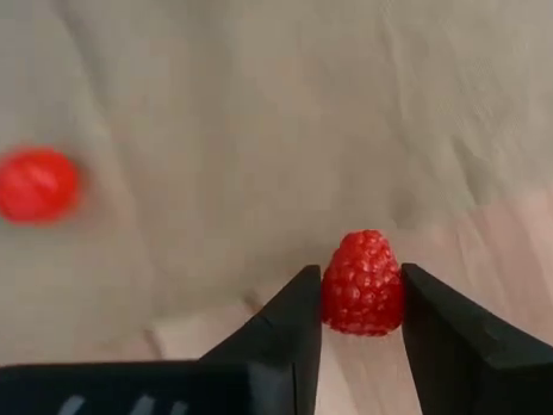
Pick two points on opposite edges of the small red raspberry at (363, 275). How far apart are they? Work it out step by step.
Physical size ≈ 2.8 cm
Endpoints: (363, 230), (363, 335)
Size in the image = 335 - 230 = 105 px
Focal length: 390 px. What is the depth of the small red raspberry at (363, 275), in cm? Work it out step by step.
Distance = focal length * physical size / size in the image = 390 * 2.8 / 105 = 10.4 cm
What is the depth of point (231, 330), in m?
0.131
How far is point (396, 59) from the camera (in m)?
0.124
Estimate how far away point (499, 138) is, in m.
0.122
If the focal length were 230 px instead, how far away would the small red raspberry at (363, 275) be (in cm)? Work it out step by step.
Distance = focal length * physical size / size in the image = 230 * 2.8 / 105 = 6.1 cm
